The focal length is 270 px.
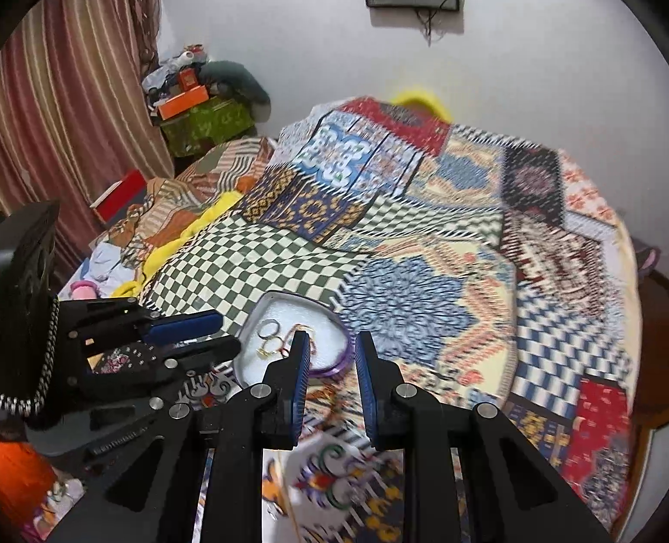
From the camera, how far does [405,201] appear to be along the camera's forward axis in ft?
1.393

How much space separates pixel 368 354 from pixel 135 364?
294 mm

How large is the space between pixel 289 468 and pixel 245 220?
1.145 feet

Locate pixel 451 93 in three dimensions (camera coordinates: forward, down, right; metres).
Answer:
(0.928, -0.808, 0.537)

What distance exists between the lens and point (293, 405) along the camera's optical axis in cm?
7.4

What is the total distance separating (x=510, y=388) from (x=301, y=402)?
169mm

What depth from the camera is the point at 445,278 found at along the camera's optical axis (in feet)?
0.836

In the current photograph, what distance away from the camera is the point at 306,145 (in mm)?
462

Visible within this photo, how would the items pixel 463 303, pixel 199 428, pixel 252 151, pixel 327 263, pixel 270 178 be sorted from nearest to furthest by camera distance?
pixel 199 428 → pixel 463 303 → pixel 327 263 → pixel 270 178 → pixel 252 151

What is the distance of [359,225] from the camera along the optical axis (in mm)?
387

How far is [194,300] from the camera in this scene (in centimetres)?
28.1

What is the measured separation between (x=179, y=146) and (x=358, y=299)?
66.14 inches

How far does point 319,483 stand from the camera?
0.434 ft

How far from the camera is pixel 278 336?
227 mm

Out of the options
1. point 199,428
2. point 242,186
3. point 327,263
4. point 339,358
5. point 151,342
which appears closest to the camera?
point 199,428

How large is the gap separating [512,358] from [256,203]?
0.393 m

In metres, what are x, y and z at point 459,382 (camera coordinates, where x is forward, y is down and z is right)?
(0.166, 0.080, 0.091)

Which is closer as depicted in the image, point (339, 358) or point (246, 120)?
point (339, 358)

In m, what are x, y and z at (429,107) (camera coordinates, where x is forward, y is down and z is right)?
(1.035, -0.778, 0.454)

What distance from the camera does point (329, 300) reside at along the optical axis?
262 millimetres

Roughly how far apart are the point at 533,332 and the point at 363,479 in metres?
0.193

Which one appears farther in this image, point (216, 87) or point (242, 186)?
point (216, 87)

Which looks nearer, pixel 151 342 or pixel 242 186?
pixel 151 342
